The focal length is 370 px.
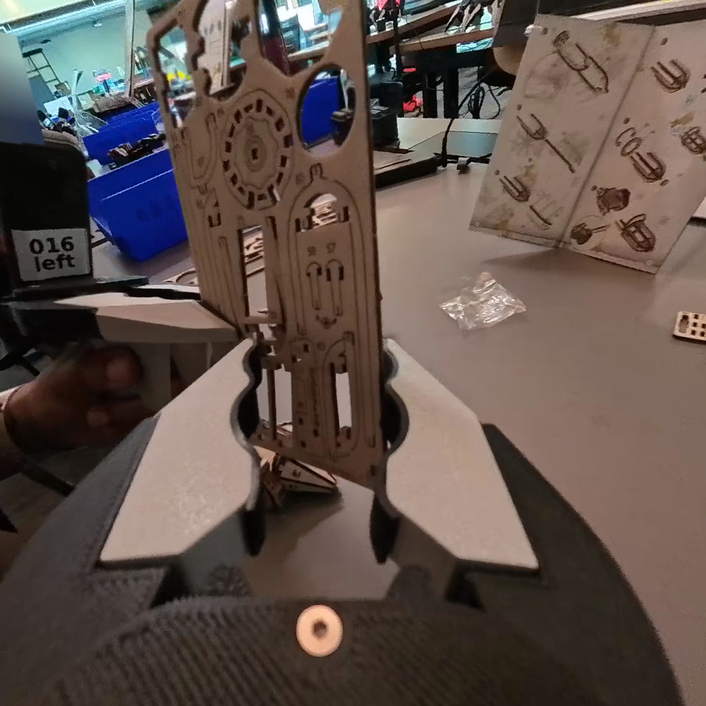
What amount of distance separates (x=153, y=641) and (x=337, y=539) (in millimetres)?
181

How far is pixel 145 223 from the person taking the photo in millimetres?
568

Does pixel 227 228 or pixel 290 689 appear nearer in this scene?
pixel 290 689

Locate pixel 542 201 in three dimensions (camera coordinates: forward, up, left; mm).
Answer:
(376, 139, -174)

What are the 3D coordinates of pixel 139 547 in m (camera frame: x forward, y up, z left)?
(0.059, -0.034, 0.037)

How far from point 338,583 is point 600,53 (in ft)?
1.430

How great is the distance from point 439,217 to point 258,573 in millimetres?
441

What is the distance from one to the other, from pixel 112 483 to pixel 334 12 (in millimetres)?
3211

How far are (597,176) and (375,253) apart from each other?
0.343 meters

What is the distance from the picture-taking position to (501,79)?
1.950m

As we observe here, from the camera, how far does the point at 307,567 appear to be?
0.201m

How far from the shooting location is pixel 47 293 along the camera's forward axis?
186 millimetres

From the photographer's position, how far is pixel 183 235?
0.618m

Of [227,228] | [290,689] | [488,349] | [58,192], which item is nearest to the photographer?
[290,689]

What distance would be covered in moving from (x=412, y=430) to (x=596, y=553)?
40 millimetres

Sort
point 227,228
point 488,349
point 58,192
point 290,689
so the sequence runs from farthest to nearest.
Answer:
point 488,349 > point 58,192 > point 227,228 > point 290,689

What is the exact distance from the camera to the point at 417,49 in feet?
6.510

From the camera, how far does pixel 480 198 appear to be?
387mm

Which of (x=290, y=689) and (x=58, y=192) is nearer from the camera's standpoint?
(x=290, y=689)

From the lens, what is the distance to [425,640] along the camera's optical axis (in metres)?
0.048

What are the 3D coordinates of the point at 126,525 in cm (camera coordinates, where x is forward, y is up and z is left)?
(6.2, -3.1, 4.1)

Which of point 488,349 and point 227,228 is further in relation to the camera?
point 488,349

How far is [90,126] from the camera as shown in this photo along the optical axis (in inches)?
60.71
